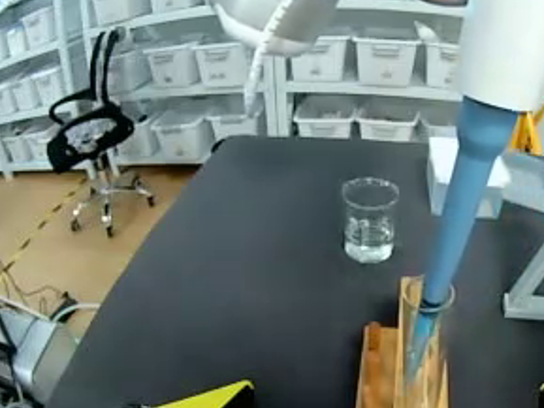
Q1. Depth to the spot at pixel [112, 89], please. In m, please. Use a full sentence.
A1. Measured from the camera, the spot at pixel [112, 89] is 2.18 metres away.

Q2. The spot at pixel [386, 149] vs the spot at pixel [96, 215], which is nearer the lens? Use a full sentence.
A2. Comparing the spot at pixel [386, 149] with the spot at pixel [96, 215], the nearer to the camera is the spot at pixel [386, 149].

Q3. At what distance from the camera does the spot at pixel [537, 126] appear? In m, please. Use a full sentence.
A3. The range from the camera to the spot at pixel [537, 126] is 1.96 metres.

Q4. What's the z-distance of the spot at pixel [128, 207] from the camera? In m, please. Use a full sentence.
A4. Along the camera's viewing axis, the spot at pixel [128, 207] is 2.17 metres out.

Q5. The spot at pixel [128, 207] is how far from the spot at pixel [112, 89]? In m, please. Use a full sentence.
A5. The spot at pixel [112, 89] and the spot at pixel [128, 207] are 0.70 metres apart.

